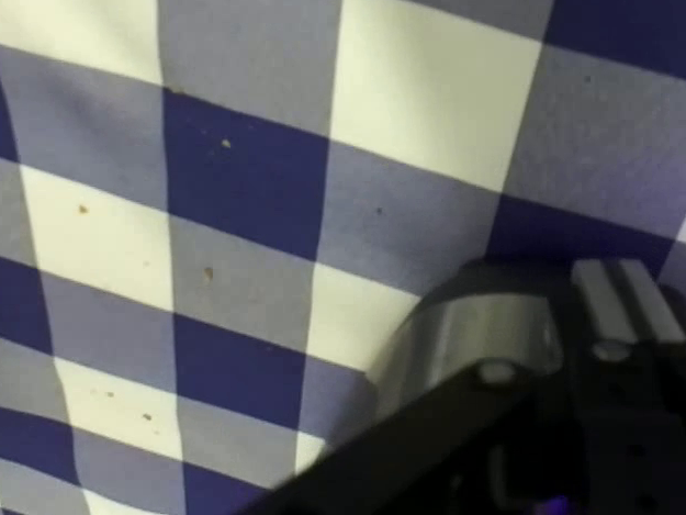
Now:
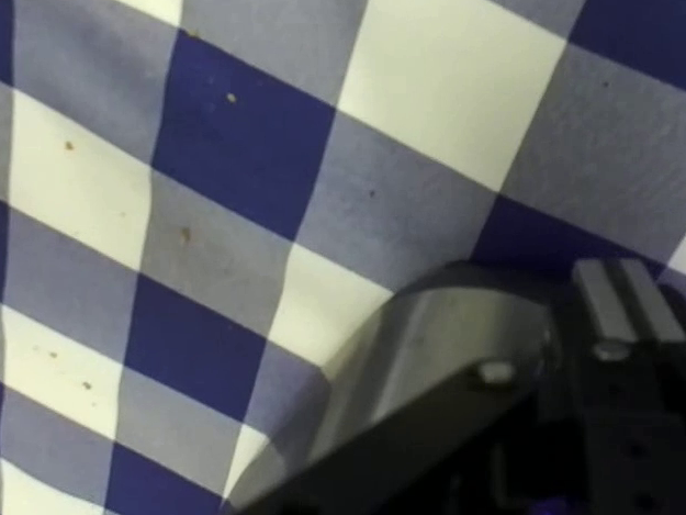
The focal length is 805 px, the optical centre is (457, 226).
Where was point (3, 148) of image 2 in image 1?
[22, 220]
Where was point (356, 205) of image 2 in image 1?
[365, 225]
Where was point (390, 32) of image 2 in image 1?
[367, 62]
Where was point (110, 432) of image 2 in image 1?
[177, 454]
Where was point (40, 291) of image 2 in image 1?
[85, 340]
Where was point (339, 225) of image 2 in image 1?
[354, 243]
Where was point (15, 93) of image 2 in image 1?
[22, 169]
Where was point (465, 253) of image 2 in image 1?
[480, 251]
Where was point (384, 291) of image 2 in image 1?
[410, 296]
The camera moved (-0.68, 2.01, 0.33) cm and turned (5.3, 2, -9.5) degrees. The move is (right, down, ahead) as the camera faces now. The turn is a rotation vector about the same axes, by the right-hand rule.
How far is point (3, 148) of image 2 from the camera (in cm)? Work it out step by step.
Same point in image 1: (22, 220)
Lens distortion: small
Without the rotation = (22, 220) rotated by (-5.3, -2, 9.5) degrees = (-14, 219)
Disparity in y = 219 - 148 = 71 px
Pixels from centre = 219 - 226 = -7 px
Depth = (focal length * move down - pixels from centre * move ahead) / disparity = (805 * 2.01 - (-7) * 0.33) / 71 = (1618.05 - (-2.31)) / 71 = 1620.36 / 71 = 22.8 cm
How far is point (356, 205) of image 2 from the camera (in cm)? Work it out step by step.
Same point in image 1: (365, 225)
Lens distortion: small
Without the rotation = (365, 225) rotated by (-5.3, -2, 9.5) degrees = (331, 282)
Disparity in y = 282 - 205 = 77 px
Pixels from centre = 282 - 226 = 56 px
Depth = (focal length * move down - pixels from centre * move ahead) / disparity = (805 * 2.01 - 56 * 0.33) / 77 = (1618.05 - 18.48) / 77 = 1599.57 / 77 = 20.8 cm
